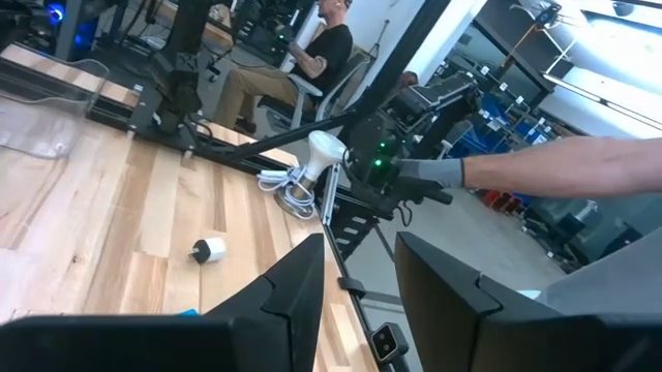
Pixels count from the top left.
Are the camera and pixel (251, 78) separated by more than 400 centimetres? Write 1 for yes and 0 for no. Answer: 0
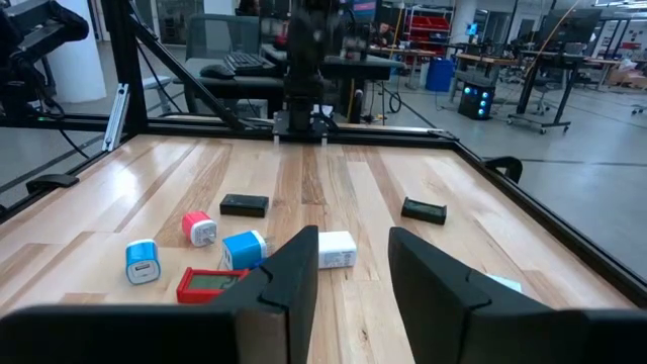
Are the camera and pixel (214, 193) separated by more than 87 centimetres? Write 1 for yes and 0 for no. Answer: 0
